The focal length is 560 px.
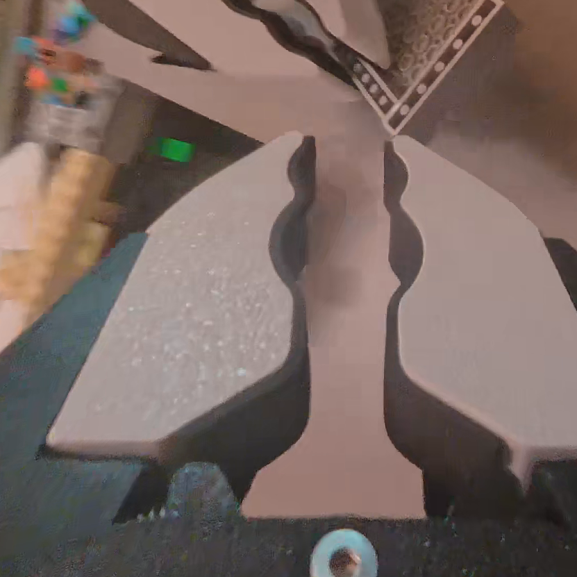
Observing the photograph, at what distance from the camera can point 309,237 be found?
26.9cm

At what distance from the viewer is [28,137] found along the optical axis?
19.23 inches

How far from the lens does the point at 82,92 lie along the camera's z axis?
9.41 inches

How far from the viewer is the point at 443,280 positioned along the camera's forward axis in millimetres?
84

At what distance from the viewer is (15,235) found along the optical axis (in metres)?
0.464

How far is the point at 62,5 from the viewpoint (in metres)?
0.492
